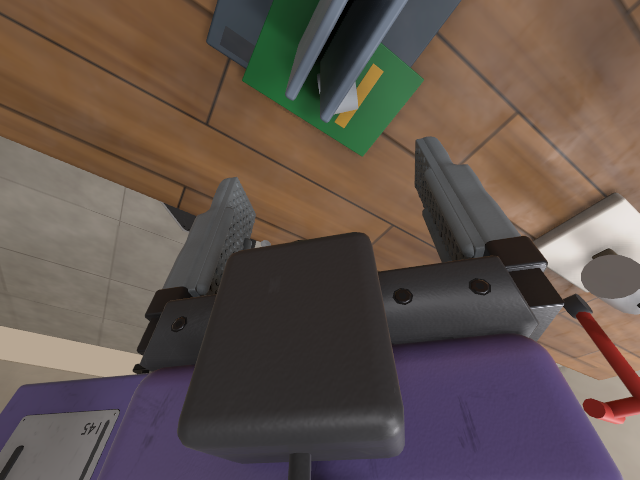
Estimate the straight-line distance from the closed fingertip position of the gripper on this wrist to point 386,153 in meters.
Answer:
0.181

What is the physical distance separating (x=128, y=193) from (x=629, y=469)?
162.12 inches

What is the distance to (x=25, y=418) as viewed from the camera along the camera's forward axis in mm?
487

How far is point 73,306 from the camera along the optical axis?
81.23 inches

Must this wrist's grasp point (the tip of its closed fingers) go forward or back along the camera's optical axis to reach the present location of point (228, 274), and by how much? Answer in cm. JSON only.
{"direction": "back", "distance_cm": 9.9}

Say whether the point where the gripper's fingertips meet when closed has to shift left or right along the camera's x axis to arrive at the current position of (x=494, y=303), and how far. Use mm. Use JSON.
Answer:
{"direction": "right", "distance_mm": 35}

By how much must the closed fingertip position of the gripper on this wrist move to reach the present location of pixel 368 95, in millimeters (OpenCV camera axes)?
(42, -102, 106)

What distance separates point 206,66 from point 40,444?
2.072ft

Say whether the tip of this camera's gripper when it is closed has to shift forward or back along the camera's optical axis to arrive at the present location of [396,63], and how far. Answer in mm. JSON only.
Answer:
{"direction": "forward", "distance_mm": 88}

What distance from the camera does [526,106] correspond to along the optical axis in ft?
0.897

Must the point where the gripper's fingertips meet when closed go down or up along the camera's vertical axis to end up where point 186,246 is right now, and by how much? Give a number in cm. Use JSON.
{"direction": "down", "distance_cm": 3.6}

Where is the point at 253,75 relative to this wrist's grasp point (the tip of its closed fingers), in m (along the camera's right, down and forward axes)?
(-0.064, -0.114, 0.094)

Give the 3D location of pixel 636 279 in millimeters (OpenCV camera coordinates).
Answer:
(307, 38, 269)

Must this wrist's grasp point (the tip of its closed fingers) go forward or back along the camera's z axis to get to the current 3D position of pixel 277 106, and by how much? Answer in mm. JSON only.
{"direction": "forward", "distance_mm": 119}

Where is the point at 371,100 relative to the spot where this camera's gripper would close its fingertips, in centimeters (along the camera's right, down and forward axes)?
(4.5, -9.9, 10.9)

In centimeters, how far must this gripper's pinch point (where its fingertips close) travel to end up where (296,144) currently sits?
16.6

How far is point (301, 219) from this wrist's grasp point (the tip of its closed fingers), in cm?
22.5

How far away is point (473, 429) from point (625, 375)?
1.579 feet

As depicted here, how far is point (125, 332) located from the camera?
235.2cm

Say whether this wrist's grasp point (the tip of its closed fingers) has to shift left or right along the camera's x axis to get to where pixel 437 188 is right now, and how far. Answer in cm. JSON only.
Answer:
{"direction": "right", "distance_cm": 4.2}
